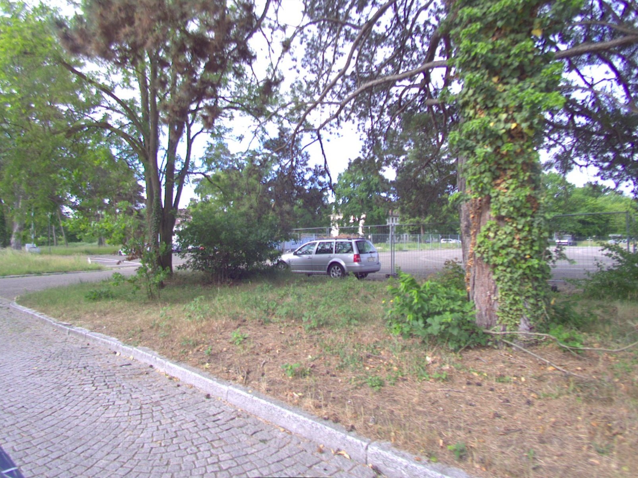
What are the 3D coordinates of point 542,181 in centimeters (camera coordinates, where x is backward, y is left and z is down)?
(-412, -222, -56)

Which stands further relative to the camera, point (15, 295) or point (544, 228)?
point (15, 295)

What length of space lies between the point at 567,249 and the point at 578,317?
100cm

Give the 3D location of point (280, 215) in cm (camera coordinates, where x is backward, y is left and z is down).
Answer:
(-1126, 110, -65)

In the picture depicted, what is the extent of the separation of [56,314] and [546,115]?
8828 mm

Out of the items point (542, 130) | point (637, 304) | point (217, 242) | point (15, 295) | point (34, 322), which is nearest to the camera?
point (542, 130)

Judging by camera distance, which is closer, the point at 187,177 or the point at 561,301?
the point at 561,301

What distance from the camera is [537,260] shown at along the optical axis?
4067 mm

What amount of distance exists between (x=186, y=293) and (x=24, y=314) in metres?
3.62

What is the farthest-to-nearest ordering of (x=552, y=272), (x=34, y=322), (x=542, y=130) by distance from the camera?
1. (x=34, y=322)
2. (x=552, y=272)
3. (x=542, y=130)

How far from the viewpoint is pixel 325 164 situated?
1141 cm

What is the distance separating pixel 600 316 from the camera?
15.4 ft

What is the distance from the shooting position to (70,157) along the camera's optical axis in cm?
1182

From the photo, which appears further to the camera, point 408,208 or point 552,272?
point 408,208

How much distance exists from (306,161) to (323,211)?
299cm

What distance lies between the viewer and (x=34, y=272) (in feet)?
62.4

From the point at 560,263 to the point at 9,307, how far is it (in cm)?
1138

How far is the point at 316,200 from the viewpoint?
12376 millimetres

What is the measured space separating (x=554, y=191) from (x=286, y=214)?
26.8 ft

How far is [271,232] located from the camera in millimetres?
11315

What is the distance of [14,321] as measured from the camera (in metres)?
7.95

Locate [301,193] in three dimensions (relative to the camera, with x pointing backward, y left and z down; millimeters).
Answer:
(-12010, 559, -1348)

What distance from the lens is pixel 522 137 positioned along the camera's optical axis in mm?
4029
